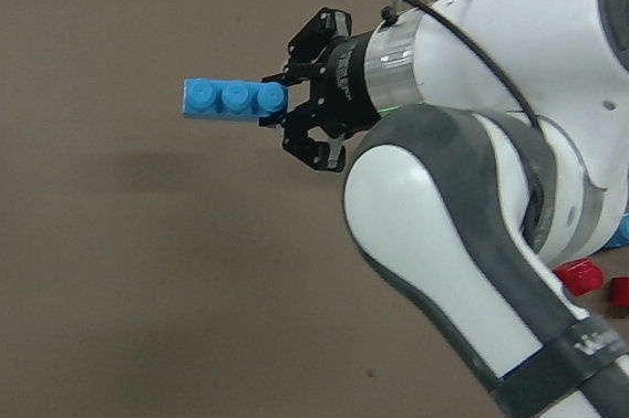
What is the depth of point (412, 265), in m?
0.400
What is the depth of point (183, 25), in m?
0.882
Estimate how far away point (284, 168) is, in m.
0.862
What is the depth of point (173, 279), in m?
0.848
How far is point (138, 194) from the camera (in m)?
0.856
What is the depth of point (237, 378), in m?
0.837
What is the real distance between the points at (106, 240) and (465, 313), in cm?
53.4
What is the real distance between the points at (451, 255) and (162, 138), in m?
0.531
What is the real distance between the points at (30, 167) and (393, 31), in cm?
49.0
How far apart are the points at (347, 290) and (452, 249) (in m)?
0.472
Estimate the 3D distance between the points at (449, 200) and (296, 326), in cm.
49.0
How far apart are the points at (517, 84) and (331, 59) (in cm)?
17.2
